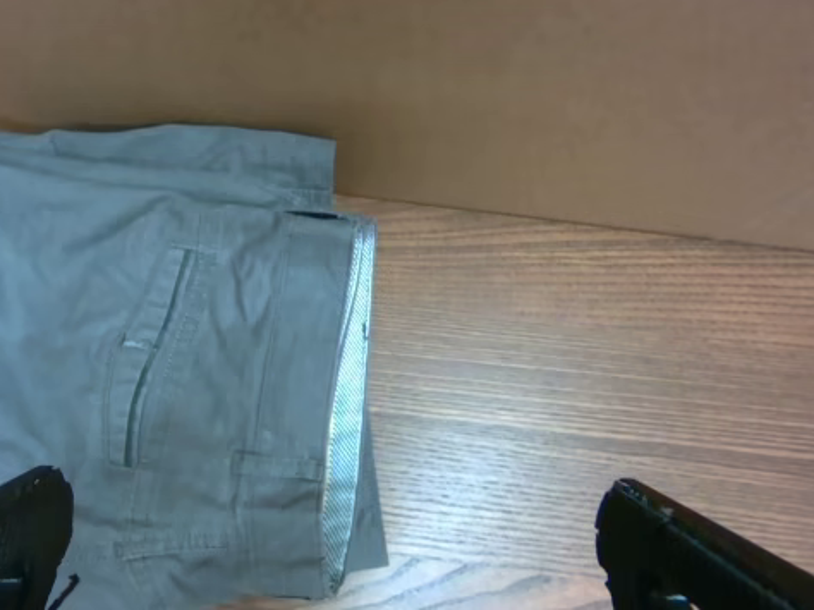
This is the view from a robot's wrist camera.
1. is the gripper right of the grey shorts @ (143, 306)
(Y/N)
Y
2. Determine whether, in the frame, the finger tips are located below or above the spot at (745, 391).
below
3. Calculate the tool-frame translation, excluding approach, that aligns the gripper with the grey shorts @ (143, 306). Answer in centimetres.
left by 11.4cm and down by 7.3cm
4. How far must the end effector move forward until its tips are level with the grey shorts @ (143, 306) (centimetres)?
approximately 22.0cm
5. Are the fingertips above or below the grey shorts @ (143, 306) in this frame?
below
